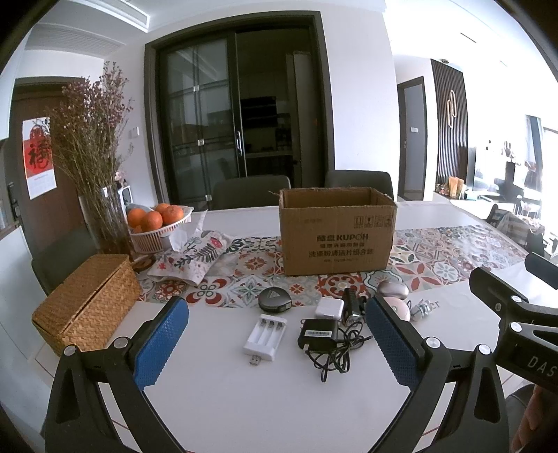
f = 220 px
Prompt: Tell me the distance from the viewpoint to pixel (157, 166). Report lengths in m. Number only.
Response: 1.62

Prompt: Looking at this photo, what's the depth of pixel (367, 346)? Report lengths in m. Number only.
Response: 0.27

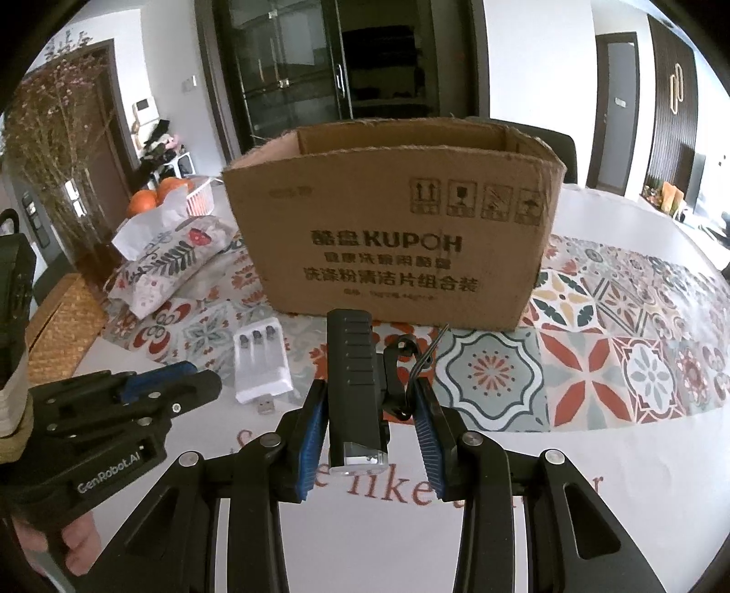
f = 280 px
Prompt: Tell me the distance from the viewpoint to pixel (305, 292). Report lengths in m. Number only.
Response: 0.24

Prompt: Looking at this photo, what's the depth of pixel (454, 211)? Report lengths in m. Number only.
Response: 0.15

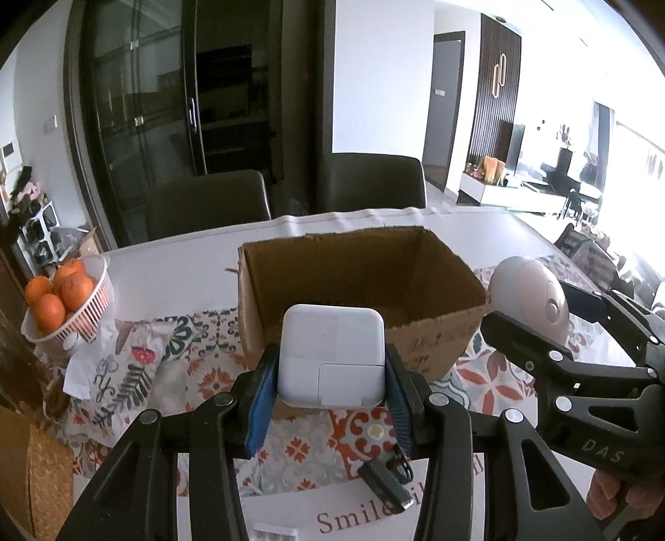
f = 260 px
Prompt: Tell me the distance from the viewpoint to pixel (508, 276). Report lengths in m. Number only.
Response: 0.12

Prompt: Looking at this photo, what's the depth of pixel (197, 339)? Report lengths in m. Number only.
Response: 0.35

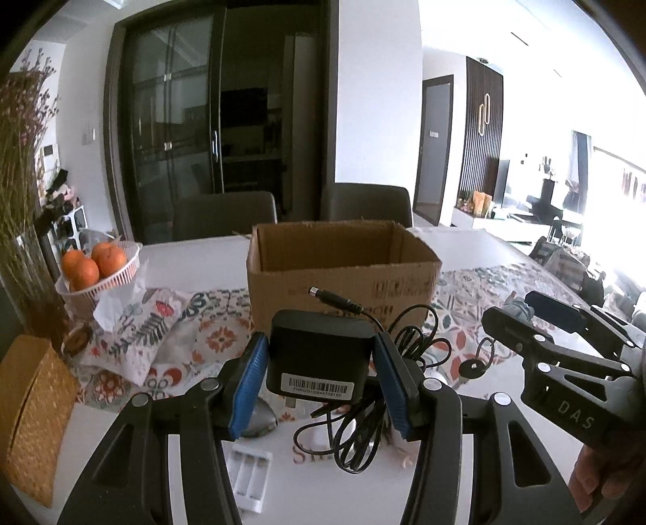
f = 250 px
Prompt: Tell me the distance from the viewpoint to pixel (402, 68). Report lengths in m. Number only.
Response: 1.14

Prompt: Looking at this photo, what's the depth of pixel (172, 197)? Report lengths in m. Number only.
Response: 1.43

